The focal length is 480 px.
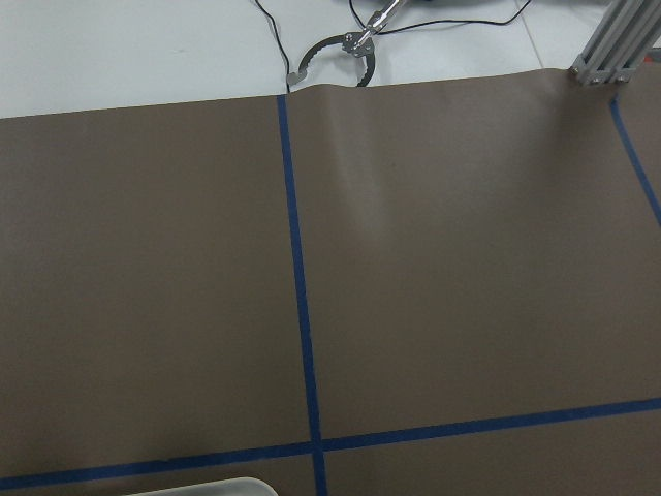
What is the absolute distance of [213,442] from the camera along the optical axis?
0.426 m

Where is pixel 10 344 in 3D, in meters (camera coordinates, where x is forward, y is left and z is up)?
(0.460, 0.308, -0.090)

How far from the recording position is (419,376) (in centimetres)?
45.0

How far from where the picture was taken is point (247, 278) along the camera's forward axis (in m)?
0.488

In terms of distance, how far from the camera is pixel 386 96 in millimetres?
583

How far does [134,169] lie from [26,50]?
399 millimetres

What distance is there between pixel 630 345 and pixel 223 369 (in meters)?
0.392

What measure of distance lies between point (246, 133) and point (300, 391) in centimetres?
29.8

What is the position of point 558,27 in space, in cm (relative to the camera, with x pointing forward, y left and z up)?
(77.9, -37.0, 36.4)

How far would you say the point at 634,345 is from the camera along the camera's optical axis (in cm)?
46.3

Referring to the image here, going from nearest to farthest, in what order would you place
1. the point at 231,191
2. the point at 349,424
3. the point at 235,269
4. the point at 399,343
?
the point at 349,424 < the point at 399,343 < the point at 235,269 < the point at 231,191

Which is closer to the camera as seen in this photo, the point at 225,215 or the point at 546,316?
the point at 546,316

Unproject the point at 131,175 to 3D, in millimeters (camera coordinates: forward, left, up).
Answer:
(536, 222, 84)

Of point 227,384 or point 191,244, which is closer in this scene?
point 227,384

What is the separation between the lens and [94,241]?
50.4cm

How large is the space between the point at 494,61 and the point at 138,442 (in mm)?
710

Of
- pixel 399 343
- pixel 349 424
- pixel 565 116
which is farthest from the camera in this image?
pixel 565 116

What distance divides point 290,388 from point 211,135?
30.2 centimetres

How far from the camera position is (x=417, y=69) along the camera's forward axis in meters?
0.742

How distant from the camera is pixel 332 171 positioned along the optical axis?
1.772ft

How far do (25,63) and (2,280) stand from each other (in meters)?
0.429

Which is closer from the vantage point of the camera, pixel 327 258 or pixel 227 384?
pixel 227 384

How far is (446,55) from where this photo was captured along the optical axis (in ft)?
2.484
